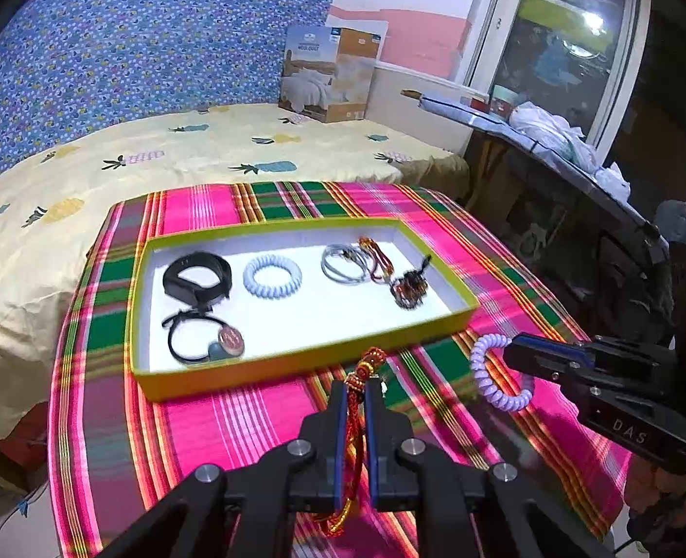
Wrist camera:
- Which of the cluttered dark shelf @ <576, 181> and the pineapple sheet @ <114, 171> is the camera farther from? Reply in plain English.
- The pineapple sheet.
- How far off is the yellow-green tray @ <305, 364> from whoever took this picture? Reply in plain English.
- 0.193m or so.
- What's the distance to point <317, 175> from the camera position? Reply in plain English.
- About 0.703m.
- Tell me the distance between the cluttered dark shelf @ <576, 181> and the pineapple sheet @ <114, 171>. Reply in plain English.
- It's about 1.113m.
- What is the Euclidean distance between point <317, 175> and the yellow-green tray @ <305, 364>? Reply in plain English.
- I get 0.599m.
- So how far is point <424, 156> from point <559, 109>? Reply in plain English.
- Roughly 0.755m.
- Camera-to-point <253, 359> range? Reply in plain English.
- Roughly 0.166m.
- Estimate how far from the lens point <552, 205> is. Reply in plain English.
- It's roughly 1.091m from the lens.
